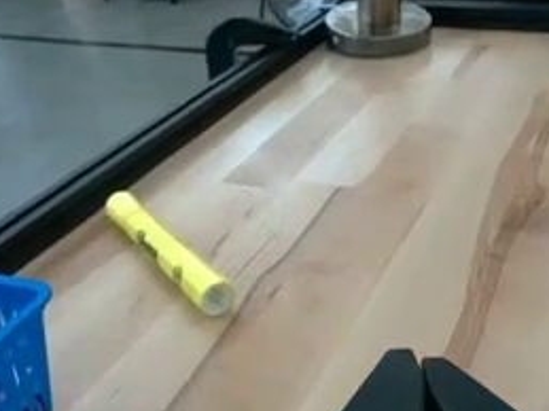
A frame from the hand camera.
* **the point at (327, 253) camera depth (cm):** 35.5
* **the point at (346, 172) depth (from camera) (cm):** 43.0
* **distance camera to the point at (5, 22) (cm):** 411.3
* **the point at (206, 162) camera distance (cm):** 46.5
